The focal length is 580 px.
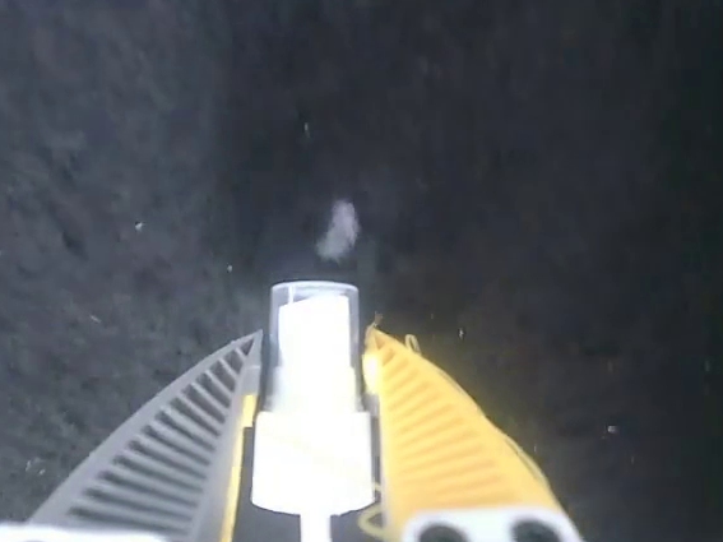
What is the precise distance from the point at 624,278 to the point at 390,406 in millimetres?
60

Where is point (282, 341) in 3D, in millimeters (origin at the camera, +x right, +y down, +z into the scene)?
(-16, 14, 117)

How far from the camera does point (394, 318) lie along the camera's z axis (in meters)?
0.13

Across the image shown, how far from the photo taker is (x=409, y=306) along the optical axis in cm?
12.7

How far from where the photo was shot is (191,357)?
129 millimetres

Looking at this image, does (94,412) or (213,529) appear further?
(94,412)

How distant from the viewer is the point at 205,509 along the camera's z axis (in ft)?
0.27

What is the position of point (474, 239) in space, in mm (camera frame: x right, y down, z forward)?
(23, -7, 119)

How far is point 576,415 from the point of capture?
145 millimetres

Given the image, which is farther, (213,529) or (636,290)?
(636,290)

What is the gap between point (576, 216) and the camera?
0.12 m

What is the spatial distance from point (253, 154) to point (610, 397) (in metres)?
0.10

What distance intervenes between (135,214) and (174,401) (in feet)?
0.12

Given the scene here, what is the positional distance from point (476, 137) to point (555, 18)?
0.02 m

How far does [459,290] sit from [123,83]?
0.08 meters

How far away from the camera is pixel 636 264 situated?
0.412 feet

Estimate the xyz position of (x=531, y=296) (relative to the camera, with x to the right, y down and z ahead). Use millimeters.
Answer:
(37, 6, 127)

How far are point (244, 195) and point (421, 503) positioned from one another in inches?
2.49

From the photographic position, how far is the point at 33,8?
9.2 cm

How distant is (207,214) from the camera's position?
0.11 metres

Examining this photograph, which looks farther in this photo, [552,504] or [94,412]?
[94,412]
